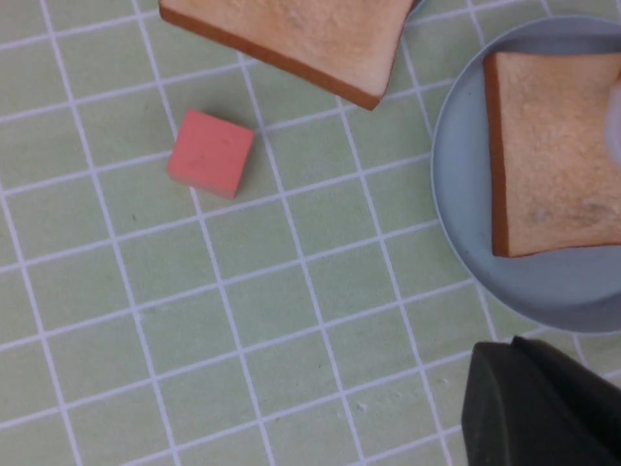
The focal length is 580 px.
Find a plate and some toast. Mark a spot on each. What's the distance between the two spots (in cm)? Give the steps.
Plate: at (588, 290), depth ≈ 35.3 cm
Toast: at (572, 202), depth ≈ 33.4 cm
Difference in the image plane ≈ 5.5 cm
Depth difference = 35.3 - 33.4 = 1.9 cm
Straight-line distance = sqrt(difference in the image plane^2 + depth difference^2) = sqrt(5.5^2 + 1.9^2) = 5.8 cm
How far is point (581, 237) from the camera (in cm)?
33.5
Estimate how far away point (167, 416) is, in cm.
31.6
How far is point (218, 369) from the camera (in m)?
0.321
